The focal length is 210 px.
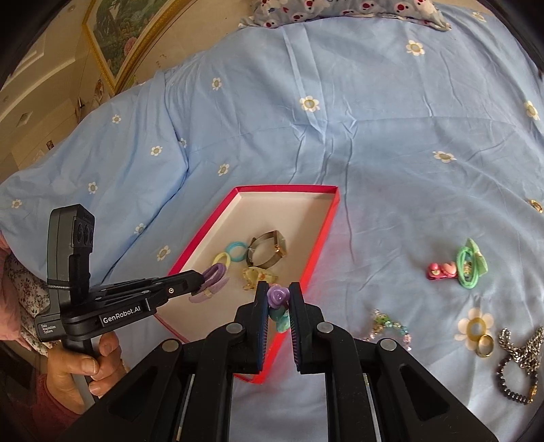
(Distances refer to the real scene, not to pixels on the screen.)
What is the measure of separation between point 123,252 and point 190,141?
0.477 meters

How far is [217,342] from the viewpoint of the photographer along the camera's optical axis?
6.5 centimetres

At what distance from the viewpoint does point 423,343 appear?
137mm

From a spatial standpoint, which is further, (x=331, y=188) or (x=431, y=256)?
(x=331, y=188)

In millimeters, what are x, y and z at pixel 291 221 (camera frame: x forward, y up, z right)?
(328, 19, 24)

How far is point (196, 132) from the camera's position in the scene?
67.0 centimetres

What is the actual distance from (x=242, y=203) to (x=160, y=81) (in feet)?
2.769

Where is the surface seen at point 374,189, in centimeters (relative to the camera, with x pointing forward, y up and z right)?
(31.1, 7.2, 16.1)

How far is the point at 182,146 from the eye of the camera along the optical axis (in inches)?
28.99

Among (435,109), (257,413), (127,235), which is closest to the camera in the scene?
(257,413)

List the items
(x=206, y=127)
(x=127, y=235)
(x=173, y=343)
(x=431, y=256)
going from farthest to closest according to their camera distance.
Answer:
(x=206, y=127)
(x=127, y=235)
(x=431, y=256)
(x=173, y=343)

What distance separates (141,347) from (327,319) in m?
0.335

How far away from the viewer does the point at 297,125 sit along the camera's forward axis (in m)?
0.474

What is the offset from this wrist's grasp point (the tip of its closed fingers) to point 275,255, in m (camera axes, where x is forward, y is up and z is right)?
(0.144, 0.007, -0.002)

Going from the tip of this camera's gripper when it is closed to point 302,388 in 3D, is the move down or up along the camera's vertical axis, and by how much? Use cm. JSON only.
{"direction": "down", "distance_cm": 11.0}

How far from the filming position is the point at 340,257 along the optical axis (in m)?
0.254

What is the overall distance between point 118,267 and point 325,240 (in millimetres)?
613

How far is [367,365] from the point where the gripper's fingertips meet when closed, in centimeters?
7.7

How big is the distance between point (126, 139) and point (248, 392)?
933 mm

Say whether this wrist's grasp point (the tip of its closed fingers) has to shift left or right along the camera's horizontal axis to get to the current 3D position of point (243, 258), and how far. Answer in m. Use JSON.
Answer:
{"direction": "left", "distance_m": 0.050}

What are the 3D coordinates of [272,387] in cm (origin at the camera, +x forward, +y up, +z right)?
(16.8, -15.3, -0.4)

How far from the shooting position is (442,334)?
0.434 feet

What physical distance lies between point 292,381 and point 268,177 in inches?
17.18

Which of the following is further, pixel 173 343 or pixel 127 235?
pixel 127 235

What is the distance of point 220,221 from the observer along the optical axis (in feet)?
1.274

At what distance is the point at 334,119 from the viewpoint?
0.425 metres
